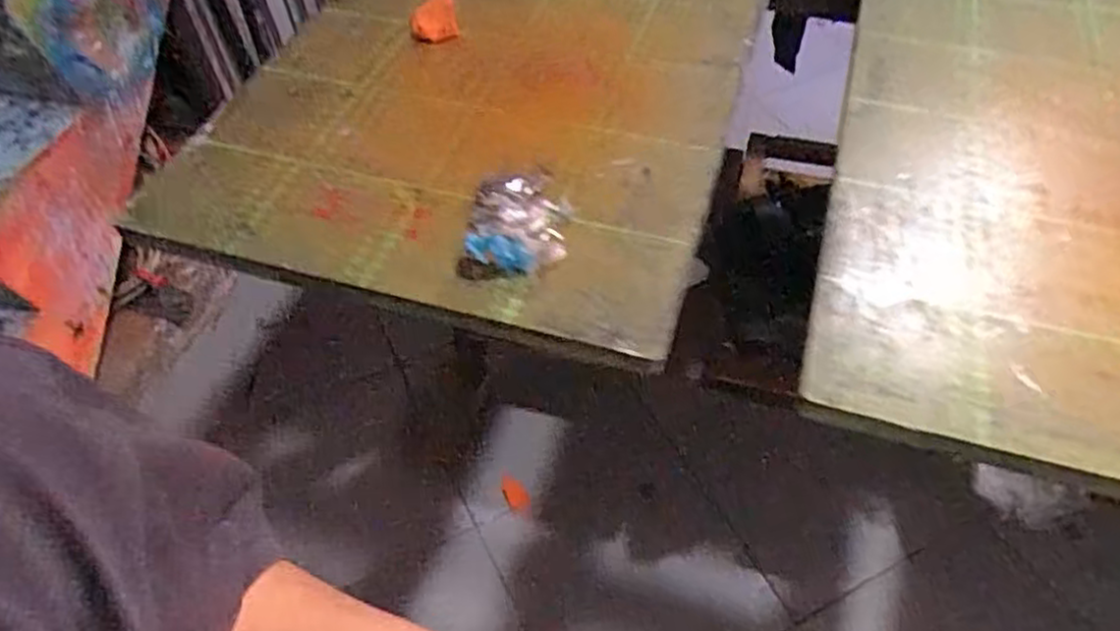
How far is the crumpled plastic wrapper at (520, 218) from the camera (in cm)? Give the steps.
Edges: (462, 248), (567, 249)
Actual size ≈ 7.0 cm
Size in pixels = sqrt((567 - 462)^2 + (249 - 248)^2) = 105 px
Focal length ≈ 760 px
Distance = focal length * actual size / size in pixels = 760 * 7.0 / 105 = 50.7 cm
